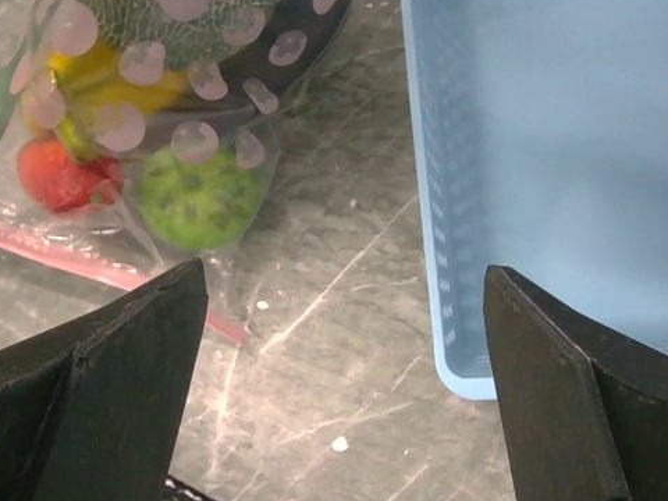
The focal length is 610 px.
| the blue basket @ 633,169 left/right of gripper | Right |
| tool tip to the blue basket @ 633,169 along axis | 18.5 cm |
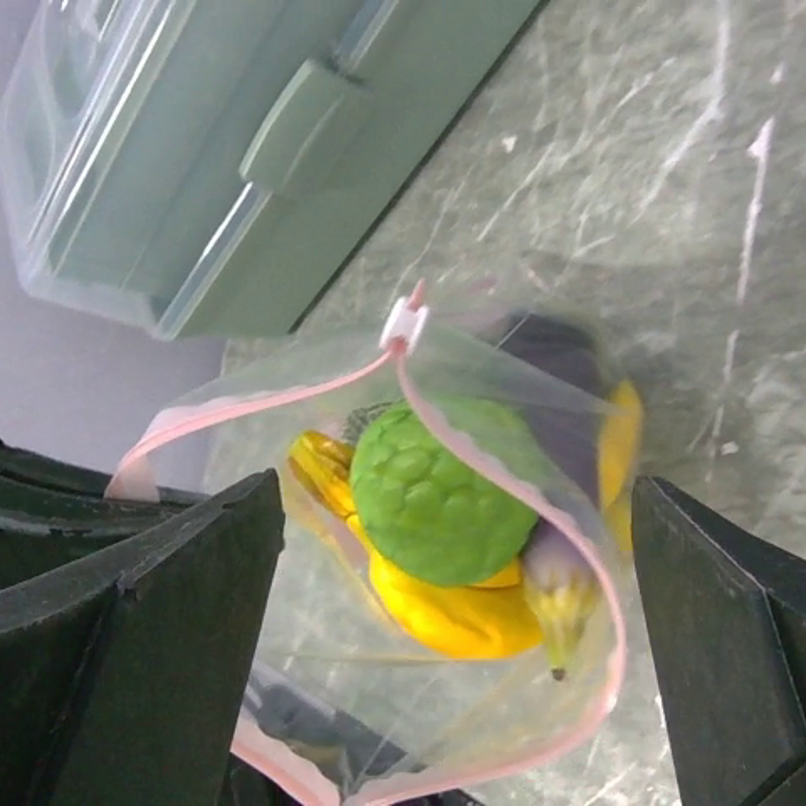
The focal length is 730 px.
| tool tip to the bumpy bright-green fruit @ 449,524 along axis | 5.1 cm |
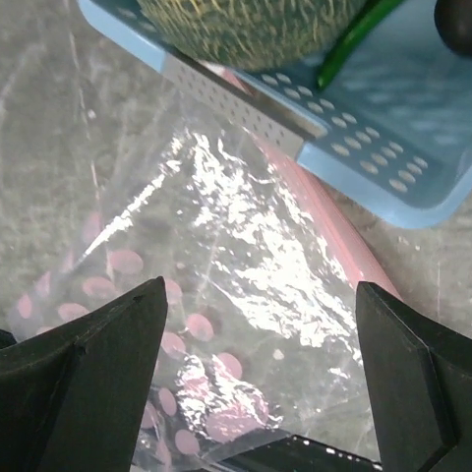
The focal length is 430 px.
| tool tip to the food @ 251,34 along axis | 8.4 cm |
